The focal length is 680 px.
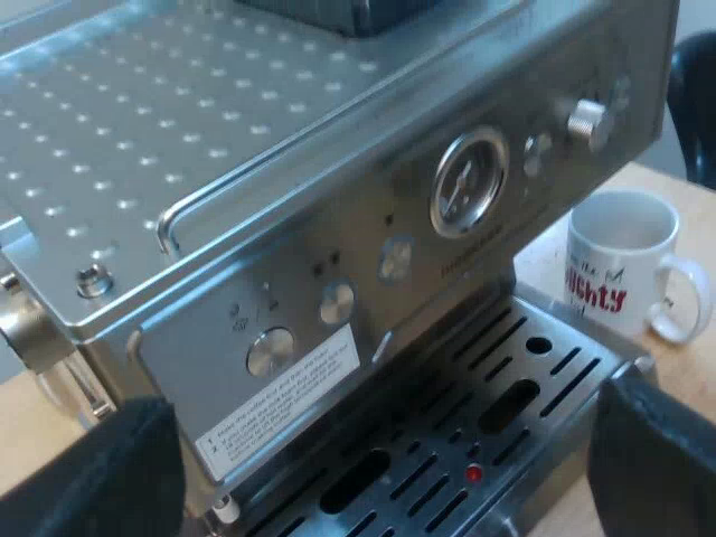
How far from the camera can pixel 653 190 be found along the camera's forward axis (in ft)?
2.31

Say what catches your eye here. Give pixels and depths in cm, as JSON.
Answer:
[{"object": "slotted metal drip tray", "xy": [608, 356], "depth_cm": 48.5}, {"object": "round pressure gauge", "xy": [470, 181], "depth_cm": 27.7}, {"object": "white ceramic mug", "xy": [621, 263], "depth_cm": 51.1}, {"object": "brushed stainless-steel espresso machine", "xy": [336, 190], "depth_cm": 22.3}, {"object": "light wooden table", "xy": [694, 375], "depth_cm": 53.1}]

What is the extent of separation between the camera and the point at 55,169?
0.808ft

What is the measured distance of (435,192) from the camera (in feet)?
0.85

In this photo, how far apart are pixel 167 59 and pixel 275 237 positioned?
0.447ft

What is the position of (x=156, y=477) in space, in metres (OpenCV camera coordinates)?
(-0.033, 0.030, 0.106)

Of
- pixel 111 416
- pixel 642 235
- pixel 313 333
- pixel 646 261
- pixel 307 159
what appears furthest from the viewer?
pixel 642 235

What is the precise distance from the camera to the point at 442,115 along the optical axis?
245mm

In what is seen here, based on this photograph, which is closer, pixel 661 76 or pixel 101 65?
pixel 101 65

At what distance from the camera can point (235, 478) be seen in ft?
0.82

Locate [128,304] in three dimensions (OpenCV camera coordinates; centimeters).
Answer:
(-6.7, 0.5, 19.0)

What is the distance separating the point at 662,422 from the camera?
3.81 inches

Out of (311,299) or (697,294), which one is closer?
(311,299)

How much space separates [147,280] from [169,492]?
0.09 metres

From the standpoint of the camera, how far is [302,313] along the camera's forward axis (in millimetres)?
237

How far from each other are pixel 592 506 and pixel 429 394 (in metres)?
0.13

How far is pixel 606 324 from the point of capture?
22.06 inches

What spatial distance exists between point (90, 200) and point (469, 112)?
138mm
